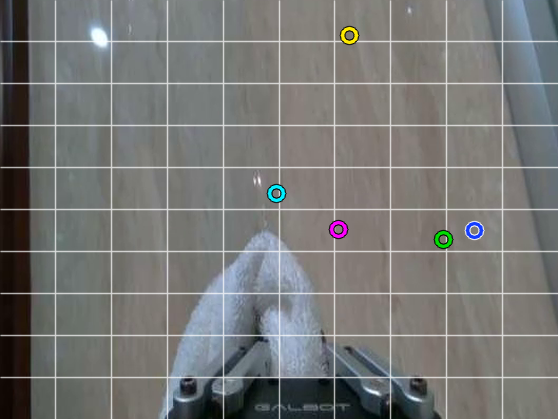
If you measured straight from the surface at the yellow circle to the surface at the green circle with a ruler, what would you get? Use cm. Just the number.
17.4
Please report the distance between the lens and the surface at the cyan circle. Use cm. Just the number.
32.2
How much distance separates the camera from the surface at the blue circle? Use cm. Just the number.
31.0
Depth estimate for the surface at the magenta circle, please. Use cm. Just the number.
31.5
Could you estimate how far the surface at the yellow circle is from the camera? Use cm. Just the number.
34.8
